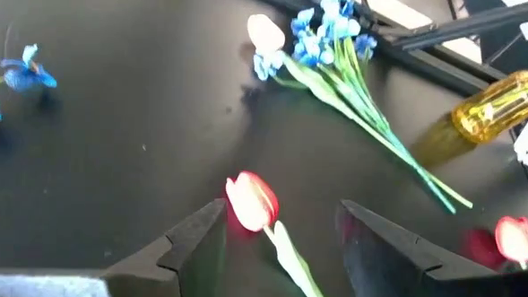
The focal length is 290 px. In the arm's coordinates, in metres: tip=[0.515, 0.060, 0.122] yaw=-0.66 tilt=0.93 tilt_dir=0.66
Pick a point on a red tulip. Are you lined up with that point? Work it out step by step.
Red tulip: at (517, 242)
Spot straight below the gripper: (219, 274)
Gap right in the image ≈ 0.319 m
Gap up in the image ≈ 0.045 m
Image right, in the arm's axes = (cos(yaw), sin(yaw)) = (cos(-0.66), sin(-0.66)) = (0.790, -0.613)
Image up, in the arm's axes = (-sin(yaw), cos(yaw)) = (0.613, 0.790)
Move = gap right · image right + gap up · image up = 0.319 · (0.790, -0.613) + 0.045 · (0.613, 0.790) = (0.280, -0.160) m
New position = tip + move = (0.515, 0.060) + (0.280, -0.160) = (0.795, -0.100) m
Length of the move = √(0.280² + (-0.160)²) = 0.322 m
Lined up (within 0.02 m)? 0.322 ≥ 0.02, so no
